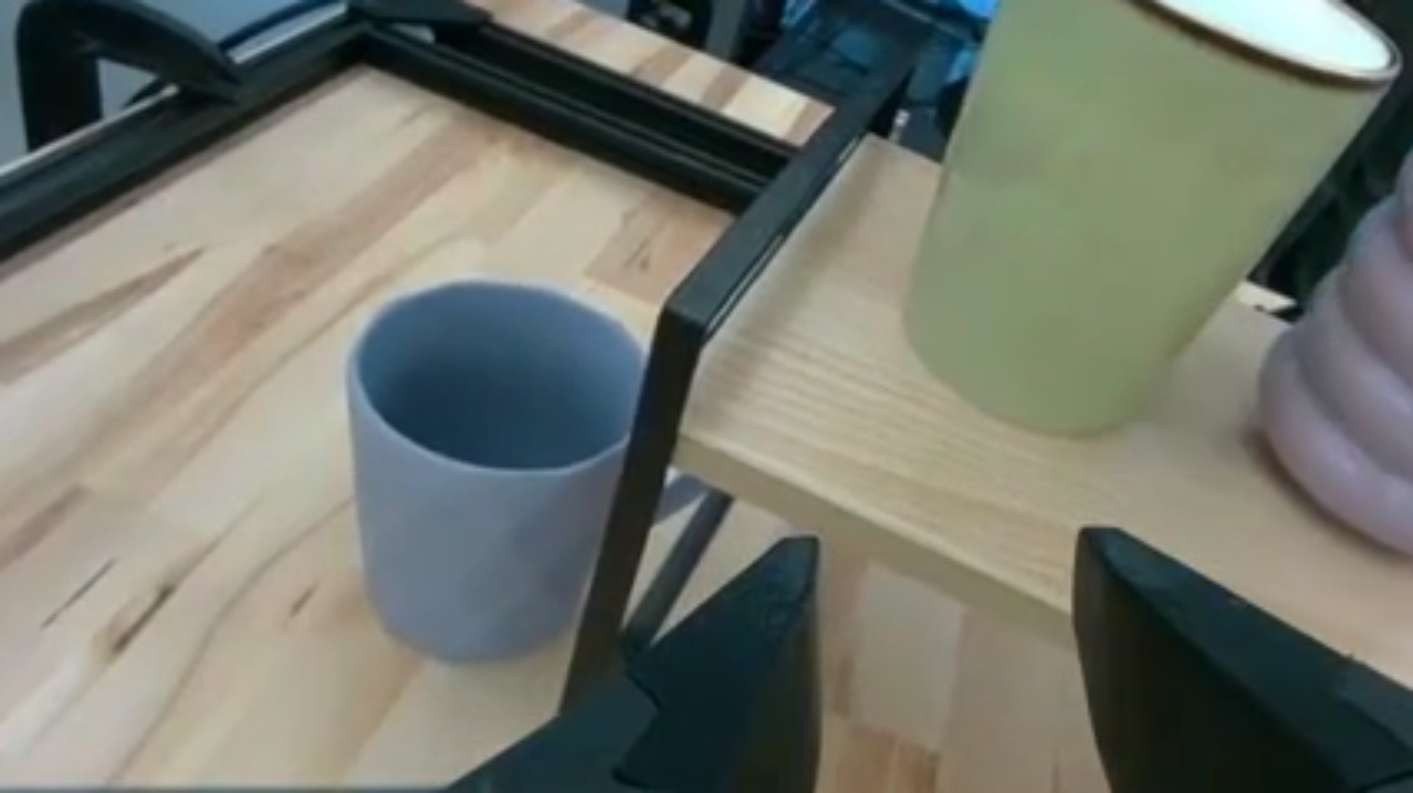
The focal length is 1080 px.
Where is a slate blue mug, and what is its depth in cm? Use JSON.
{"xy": [492, 366], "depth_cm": 35.7}
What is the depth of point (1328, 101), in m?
0.230
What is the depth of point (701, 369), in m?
0.269
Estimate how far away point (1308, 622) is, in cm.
27.6
